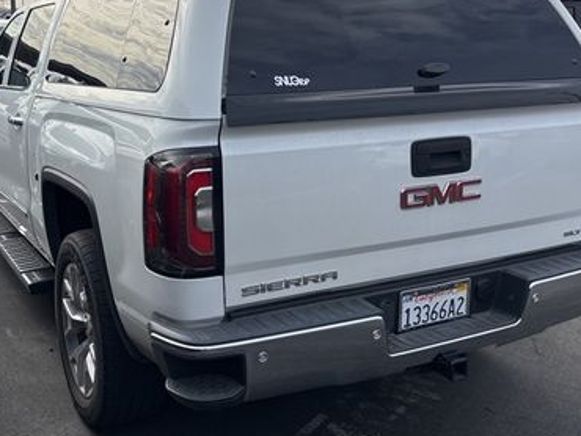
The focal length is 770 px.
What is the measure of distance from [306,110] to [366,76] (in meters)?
0.33

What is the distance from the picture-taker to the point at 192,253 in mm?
2535

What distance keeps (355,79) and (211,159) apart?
657 millimetres

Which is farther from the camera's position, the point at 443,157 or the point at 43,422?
the point at 43,422

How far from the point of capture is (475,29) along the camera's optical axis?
10.4ft

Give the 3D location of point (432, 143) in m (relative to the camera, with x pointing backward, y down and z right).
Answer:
(-2.87, -0.28, 0.53)

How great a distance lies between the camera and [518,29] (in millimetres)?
3295

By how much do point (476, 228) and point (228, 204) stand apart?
1.10 metres

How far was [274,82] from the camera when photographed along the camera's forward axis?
103 inches

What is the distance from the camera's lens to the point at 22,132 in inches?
164

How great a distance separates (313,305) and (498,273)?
867 millimetres

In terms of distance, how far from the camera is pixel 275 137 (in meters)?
2.58

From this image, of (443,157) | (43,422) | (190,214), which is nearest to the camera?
(190,214)

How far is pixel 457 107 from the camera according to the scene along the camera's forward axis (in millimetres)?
2934

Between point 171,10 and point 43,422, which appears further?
point 43,422

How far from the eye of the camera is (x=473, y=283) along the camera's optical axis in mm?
3137

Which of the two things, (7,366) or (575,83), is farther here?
(7,366)

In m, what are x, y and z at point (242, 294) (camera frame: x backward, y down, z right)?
(-2.64, 0.26, -0.16)

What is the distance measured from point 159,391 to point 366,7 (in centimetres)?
179

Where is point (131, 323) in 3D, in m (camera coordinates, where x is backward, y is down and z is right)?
(-2.84, 0.39, -0.59)

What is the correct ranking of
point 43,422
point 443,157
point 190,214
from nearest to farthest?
point 190,214 → point 443,157 → point 43,422

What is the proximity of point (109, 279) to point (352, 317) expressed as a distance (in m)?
0.98

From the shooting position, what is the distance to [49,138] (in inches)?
143
